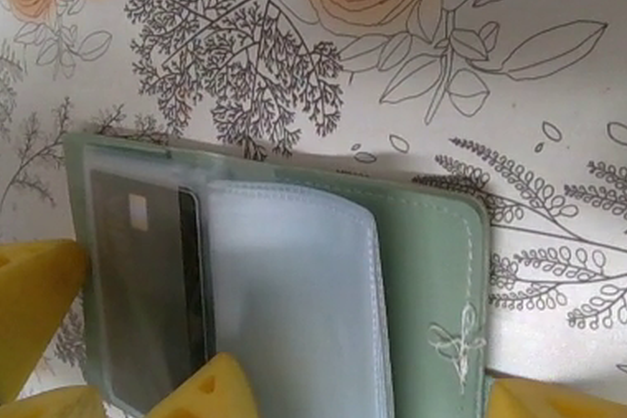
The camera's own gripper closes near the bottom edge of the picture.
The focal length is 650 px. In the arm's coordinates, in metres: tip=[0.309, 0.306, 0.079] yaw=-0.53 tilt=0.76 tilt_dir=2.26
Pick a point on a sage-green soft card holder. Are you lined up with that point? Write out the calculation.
Sage-green soft card holder: pixel (433, 232)
Going straight down, the gripper lands at: (489, 284)
Offset right in the picture ≈ -0.013 m
Offset up in the picture ≈ 0.010 m
Picture right, in the arm's axes = (cos(yaw), sin(yaw)) = (cos(-0.53), sin(-0.53)) = (0.863, -0.506)
Picture up, in the arm's axes = (-sin(yaw), cos(yaw)) = (0.506, 0.863)
Move = offset right × picture right + offset up × picture up = -0.013 × (0.863, -0.506) + 0.010 × (0.506, 0.863) = (-0.006, 0.015) m
Goal = tip + move = (0.309, 0.306) + (-0.006, 0.015) = (0.303, 0.321) m
Distance to move = √((-0.006)² + 0.015²) = 0.016 m
Lined up (within 0.02 m)? 0.016 < 0.02, so yes
